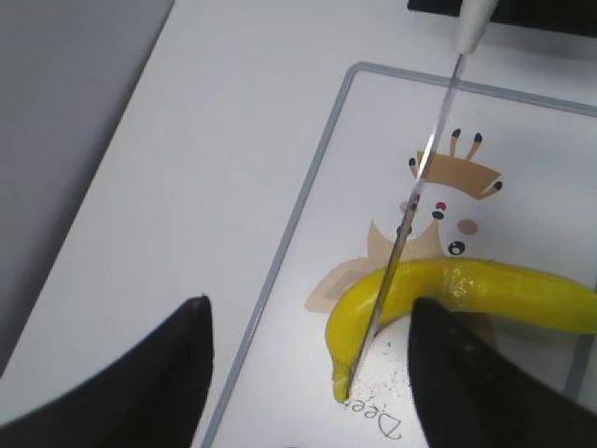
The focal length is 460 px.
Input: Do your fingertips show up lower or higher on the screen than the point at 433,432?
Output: higher
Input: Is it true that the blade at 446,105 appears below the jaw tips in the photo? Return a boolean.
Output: false
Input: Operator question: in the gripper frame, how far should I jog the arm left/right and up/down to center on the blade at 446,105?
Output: right: 111 millimeters, up: 24 millimeters
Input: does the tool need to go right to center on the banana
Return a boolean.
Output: true
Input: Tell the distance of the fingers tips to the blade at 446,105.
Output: 291 millimeters
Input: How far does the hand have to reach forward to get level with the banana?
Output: 161 millimeters
